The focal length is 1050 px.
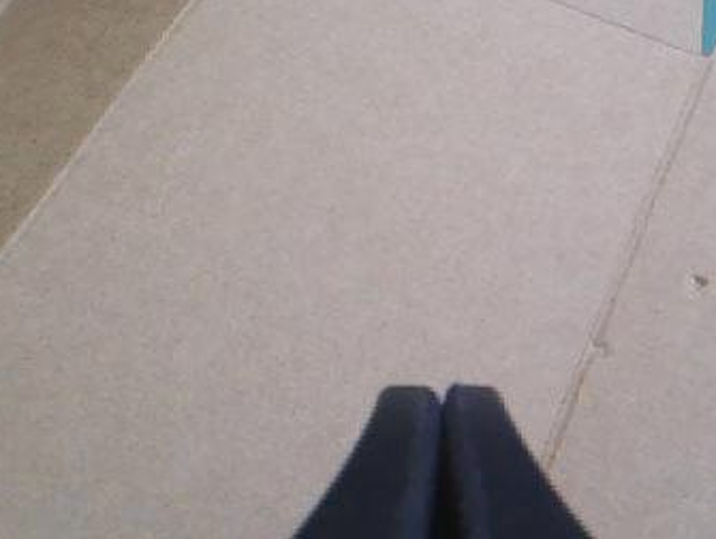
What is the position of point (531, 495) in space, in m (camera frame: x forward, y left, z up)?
(0.094, -0.015, -0.020)

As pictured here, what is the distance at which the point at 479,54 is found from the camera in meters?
0.323

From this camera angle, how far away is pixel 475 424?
4.23 inches

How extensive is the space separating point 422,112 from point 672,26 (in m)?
0.086

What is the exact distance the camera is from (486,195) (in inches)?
11.77

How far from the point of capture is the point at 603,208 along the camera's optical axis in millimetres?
294

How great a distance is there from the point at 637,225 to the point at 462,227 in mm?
49

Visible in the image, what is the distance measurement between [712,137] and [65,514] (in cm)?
20.4

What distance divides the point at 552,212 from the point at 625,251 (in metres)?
0.023

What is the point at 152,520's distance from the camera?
269mm

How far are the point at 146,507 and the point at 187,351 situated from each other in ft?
0.133

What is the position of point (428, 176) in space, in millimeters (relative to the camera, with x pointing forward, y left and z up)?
(304, -20, 27)

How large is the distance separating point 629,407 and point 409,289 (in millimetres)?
65

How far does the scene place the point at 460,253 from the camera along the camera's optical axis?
292 millimetres

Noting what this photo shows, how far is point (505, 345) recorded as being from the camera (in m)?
0.278

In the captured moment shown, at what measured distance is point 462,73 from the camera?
32.0 centimetres

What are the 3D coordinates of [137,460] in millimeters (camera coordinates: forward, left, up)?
(276, 55, -48)

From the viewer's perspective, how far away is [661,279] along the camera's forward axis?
0.286m
